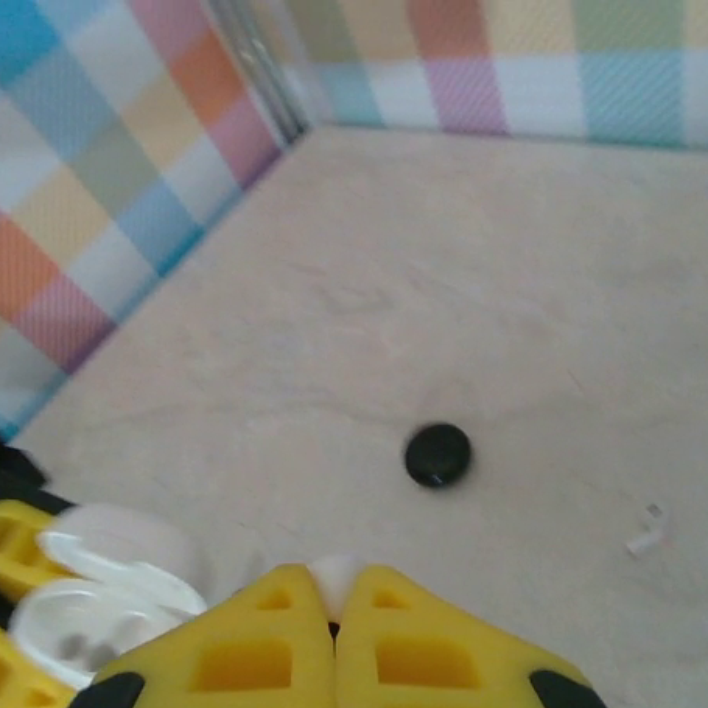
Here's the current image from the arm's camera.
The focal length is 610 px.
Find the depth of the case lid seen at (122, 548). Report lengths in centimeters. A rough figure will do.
Roughly 14 centimeters.

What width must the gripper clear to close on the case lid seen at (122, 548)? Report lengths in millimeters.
Roughly 18 millimeters.

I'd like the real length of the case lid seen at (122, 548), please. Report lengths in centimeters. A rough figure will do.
Roughly 4 centimeters.

